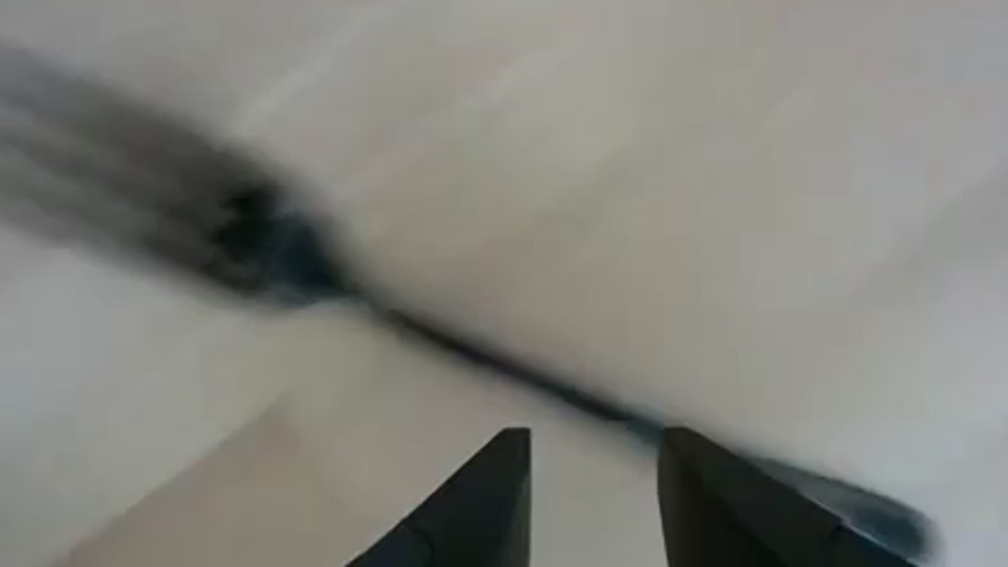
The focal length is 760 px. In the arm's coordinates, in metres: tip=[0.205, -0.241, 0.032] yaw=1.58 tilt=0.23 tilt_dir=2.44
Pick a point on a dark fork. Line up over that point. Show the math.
Dark fork: at (12, 140)
Going straight down, the gripper lands at: (545, 389)
Error right in the picture ≈ -0.093 m
Error up in the picture ≈ 0.048 m
Picture right, in the arm's axes = (cos(yaw), sin(yaw)) = (cos(1.58), sin(1.58)) = (-0.009, 1.000)
Picture up, in the arm's axes = (-sin(yaw), cos(yaw)) = (-1.000, -0.009)
Move = error right * picture right + error up * picture up = -0.093 * (-0.009, 1.000) + 0.048 * (-1.000, -0.009) = (-0.047, -0.093) m
New position = tip + move = (0.205, -0.241) + (-0.047, -0.093) = (0.158, -0.334) m
Distance to move = sqrt((-0.047)^2 + (-0.093)^2) = 0.104 m
Lined up before the move (within 0.02 m)? 0.104 >= 0.02, so no
